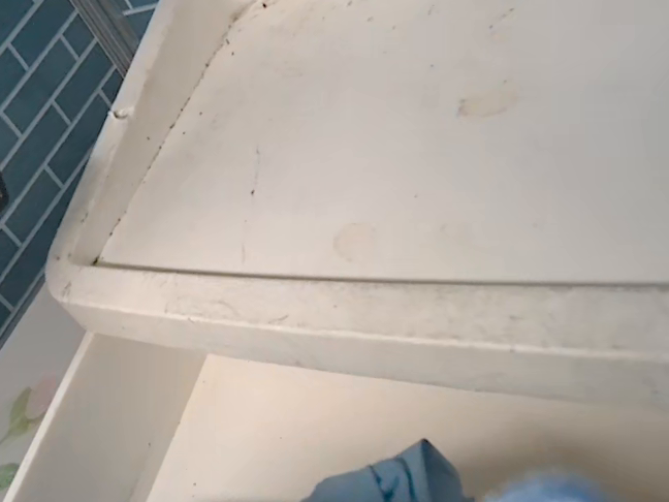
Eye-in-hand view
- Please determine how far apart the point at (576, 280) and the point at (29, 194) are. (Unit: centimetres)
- about 74.8 centimetres
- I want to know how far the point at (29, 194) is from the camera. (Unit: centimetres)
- about 79.7 centimetres
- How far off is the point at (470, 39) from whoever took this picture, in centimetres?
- about 26.8 centimetres
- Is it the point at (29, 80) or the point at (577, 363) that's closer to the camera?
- the point at (577, 363)
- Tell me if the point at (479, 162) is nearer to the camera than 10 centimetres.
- no
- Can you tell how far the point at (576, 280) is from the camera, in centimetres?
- about 18.8 centimetres
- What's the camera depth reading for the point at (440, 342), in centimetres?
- about 18.1 centimetres
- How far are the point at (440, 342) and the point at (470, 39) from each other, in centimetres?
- about 12.6 centimetres
